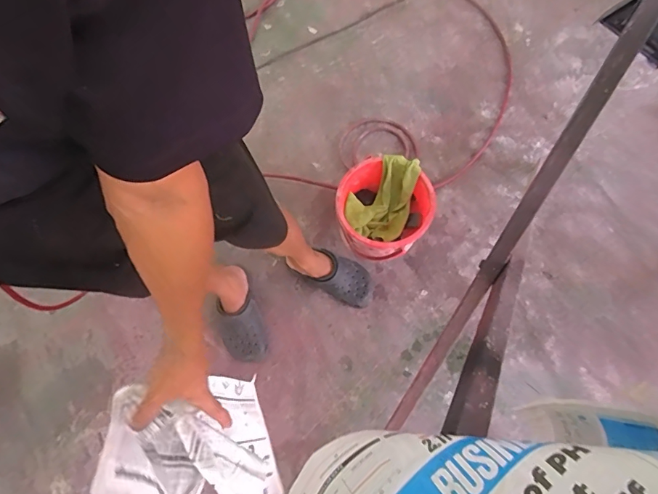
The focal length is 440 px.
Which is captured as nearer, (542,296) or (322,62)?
(542,296)

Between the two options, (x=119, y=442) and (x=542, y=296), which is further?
(x=542, y=296)

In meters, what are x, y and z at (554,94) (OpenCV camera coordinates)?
(0.775, -0.525, 1.428)

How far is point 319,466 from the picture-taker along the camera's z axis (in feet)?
1.045

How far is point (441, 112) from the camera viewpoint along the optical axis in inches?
57.44

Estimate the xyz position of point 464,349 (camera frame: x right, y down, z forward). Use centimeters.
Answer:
(36.8, 27.2, 118.2)

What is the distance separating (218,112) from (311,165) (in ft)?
3.547

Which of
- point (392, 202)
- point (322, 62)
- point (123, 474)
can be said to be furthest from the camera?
point (322, 62)

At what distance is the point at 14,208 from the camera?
475 mm

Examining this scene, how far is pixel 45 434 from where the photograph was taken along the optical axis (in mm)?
1228

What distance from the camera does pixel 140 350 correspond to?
1.274 m

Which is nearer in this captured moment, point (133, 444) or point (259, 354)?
point (133, 444)

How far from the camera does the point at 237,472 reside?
2.174 feet

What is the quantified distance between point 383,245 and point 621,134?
0.901 meters

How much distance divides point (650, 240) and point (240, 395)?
3.958 feet

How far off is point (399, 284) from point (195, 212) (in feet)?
3.076

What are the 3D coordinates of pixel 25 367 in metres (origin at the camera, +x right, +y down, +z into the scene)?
(-0.812, 0.319, 1.281)

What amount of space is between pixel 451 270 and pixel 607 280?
45.1 centimetres

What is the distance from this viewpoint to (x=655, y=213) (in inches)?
49.48

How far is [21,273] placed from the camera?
21.98 inches

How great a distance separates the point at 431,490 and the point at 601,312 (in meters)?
1.164

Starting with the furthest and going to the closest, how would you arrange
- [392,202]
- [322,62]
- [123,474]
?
[322,62] → [392,202] → [123,474]

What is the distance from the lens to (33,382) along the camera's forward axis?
4.156 ft
